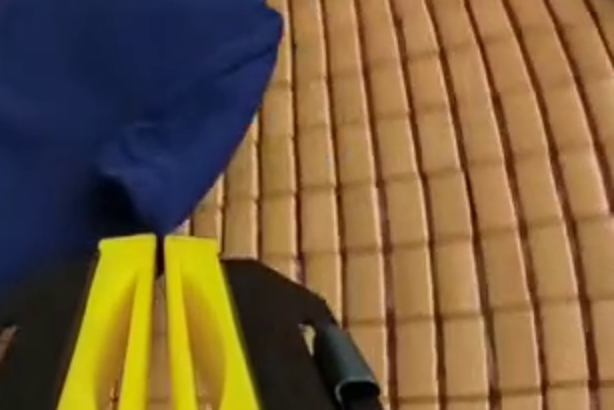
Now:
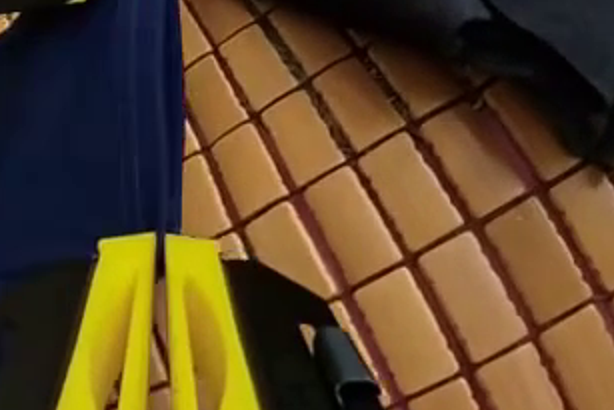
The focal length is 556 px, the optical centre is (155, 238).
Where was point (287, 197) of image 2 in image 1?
[551, 28]
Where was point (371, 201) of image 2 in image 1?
[601, 43]
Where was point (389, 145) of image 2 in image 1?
out of view
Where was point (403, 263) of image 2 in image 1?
[613, 77]
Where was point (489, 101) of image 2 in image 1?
out of view
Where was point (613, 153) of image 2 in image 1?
out of view
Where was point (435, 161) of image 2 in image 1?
out of view
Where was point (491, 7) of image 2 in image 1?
out of view
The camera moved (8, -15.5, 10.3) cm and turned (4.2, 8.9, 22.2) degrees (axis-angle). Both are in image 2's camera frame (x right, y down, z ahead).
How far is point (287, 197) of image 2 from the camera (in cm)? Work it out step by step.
Same point in image 1: (551, 28)
Lens distortion: too large to triangulate
Depth by eye ≈ 19.8 cm
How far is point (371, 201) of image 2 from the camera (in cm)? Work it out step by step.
Same point in image 1: (601, 43)
Lens distortion: too large to triangulate
Depth by eye ≈ 18.0 cm
